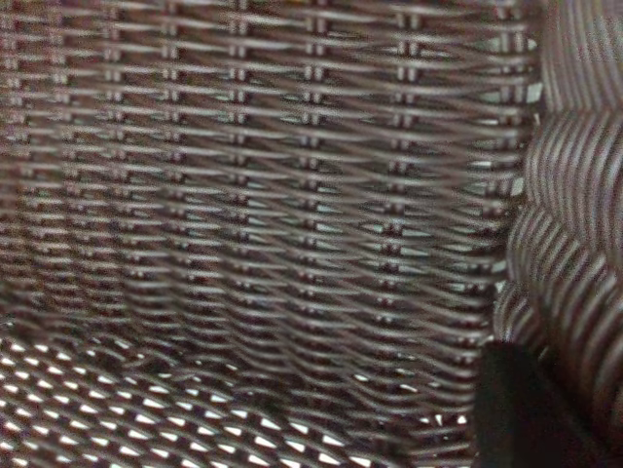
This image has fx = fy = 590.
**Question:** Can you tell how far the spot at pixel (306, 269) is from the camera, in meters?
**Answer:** 0.183 m

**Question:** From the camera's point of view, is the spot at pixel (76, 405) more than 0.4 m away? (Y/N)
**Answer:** N

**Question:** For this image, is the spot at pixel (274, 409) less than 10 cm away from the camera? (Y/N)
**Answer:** N

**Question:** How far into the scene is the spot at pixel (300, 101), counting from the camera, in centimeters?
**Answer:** 17.0 cm

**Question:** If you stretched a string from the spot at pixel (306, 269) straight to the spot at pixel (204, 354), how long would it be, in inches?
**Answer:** 2.1 in

